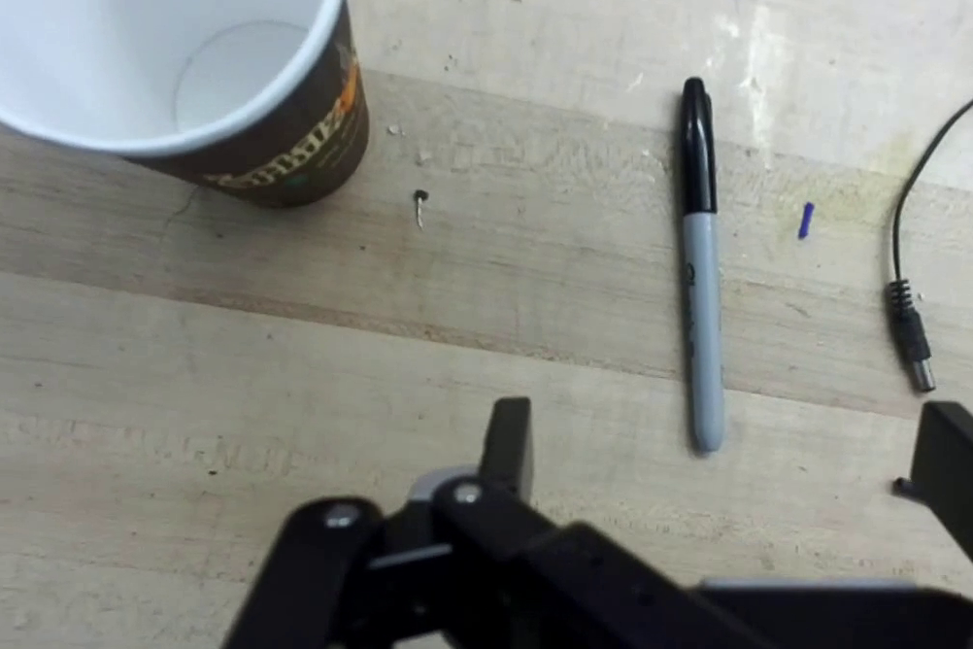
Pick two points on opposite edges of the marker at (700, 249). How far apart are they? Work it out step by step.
Actual size ≈ 13.8 cm
Opposite edges: (694, 78), (708, 451)
Apparent size = √((708 − 694)² + (451 − 78)²) = 373 px
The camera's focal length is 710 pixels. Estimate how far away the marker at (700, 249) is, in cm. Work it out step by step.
Distance from the camera = focal length × actual size / apparent size = 710 × 13.8 / 373 = 26.3 cm
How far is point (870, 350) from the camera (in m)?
0.27
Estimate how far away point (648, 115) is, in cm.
26.6
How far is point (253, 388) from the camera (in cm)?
24.7
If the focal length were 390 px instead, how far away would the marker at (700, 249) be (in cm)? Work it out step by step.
Distance from the camera = focal length × actual size / apparent size = 390 × 13.8 / 373 = 14.4 cm
